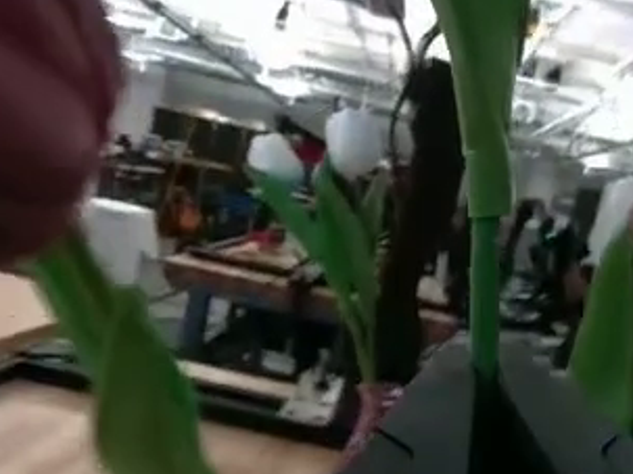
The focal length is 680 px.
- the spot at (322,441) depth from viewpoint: 72.8 cm
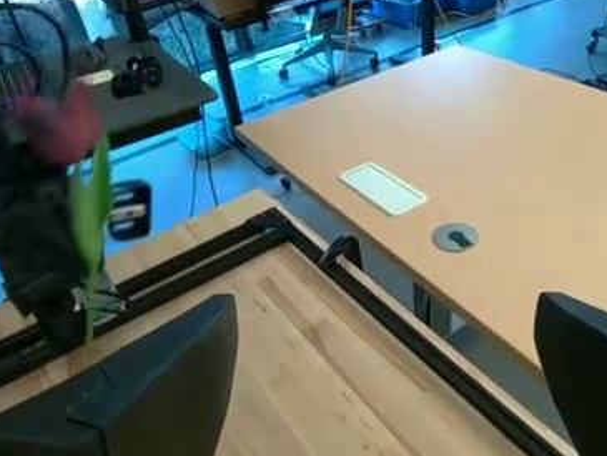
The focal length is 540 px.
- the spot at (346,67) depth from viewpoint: 383.9 cm
